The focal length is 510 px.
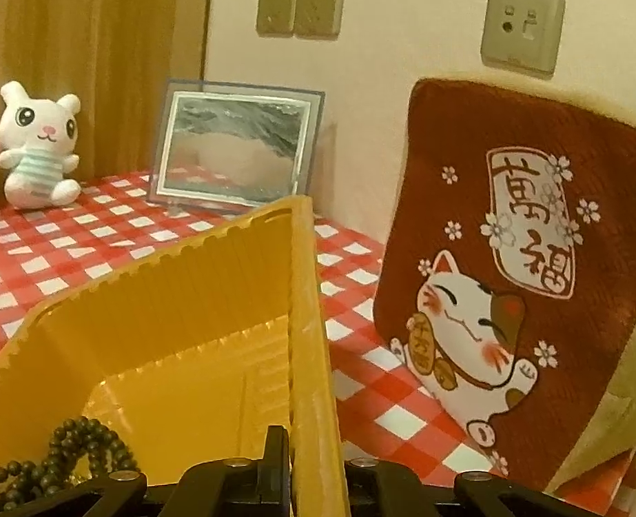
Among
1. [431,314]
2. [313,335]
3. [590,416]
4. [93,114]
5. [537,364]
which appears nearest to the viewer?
[313,335]

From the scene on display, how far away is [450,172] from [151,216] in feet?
1.42

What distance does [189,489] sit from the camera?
0.264 ft

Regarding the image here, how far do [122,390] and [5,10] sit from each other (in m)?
0.61

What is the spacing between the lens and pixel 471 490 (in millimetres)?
77

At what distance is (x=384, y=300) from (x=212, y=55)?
0.62 meters

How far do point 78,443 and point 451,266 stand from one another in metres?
0.26

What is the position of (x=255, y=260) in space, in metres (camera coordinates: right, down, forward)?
(-0.036, 0.001, 0.297)

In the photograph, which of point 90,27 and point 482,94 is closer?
point 482,94

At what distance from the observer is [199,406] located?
10.37 inches

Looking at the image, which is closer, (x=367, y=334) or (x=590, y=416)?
(x=590, y=416)

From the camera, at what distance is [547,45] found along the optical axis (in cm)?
45.3

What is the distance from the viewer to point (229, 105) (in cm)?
65.6

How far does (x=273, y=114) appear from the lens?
2.127 feet

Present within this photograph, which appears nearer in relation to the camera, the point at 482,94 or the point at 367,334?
the point at 482,94

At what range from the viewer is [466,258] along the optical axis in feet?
1.12

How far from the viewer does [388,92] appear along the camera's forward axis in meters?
0.61

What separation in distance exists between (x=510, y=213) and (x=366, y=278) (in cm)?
25.6

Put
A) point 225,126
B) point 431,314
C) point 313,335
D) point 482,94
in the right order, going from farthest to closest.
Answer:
1. point 225,126
2. point 431,314
3. point 482,94
4. point 313,335

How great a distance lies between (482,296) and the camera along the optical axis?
0.32m

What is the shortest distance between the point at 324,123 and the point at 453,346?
1.427 feet

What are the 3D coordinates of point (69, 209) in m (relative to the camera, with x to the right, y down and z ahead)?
(-0.341, -0.075, 0.654)

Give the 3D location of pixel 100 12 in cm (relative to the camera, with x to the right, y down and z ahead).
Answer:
(-32.8, -39.2, 68.6)
